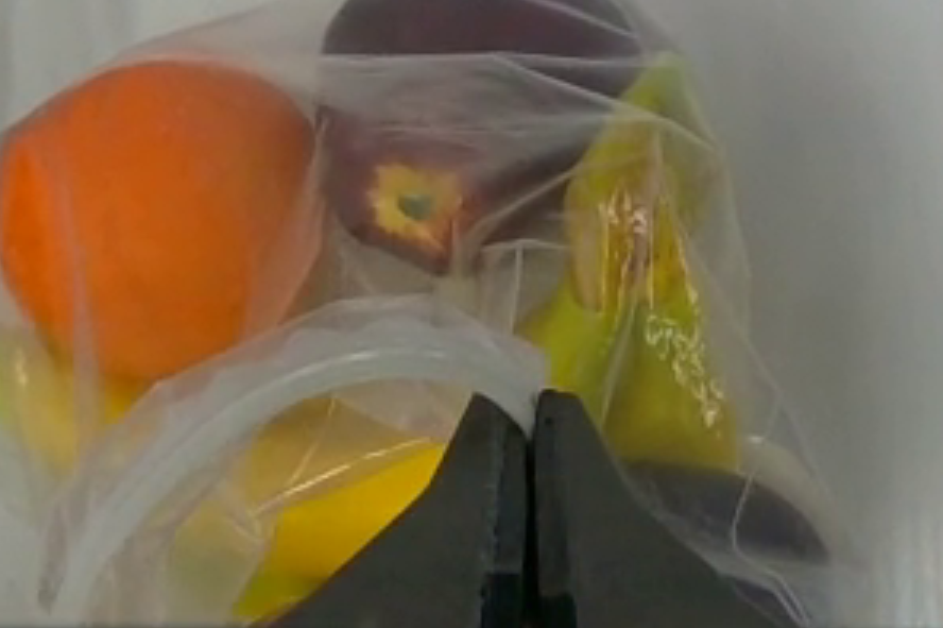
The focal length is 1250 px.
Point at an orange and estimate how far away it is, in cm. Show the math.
Pixel: (154, 215)
Opposite edges: (12, 286), (311, 136)
Size in pixels = √((311 − 12)² + (286 − 136)²) = 335 px
Actual size ≈ 7.1 cm
Depth = focal length × actual size ÷ size in pixels = 1250 × 7.1 ÷ 335 = 26.5 cm
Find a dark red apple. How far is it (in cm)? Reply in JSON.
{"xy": [479, 62], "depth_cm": 28.2}
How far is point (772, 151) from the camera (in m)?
0.333
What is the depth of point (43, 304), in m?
0.263
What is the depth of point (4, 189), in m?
0.267
